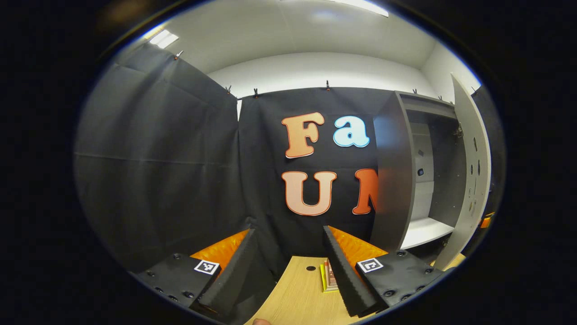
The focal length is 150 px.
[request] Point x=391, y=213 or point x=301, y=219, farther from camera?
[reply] Point x=301, y=219.
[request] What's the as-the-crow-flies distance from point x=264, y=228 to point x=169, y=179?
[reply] 72.9 centimeters.
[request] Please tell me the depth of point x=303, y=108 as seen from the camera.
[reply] 94.6 centimeters.
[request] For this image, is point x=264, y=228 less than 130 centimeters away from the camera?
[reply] Yes.
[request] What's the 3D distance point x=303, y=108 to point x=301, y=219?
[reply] 85.8 centimeters.
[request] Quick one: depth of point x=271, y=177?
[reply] 97.0 centimeters.
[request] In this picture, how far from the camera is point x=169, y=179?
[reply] 43.4 centimeters.
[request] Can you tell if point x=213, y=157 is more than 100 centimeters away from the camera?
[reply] No.
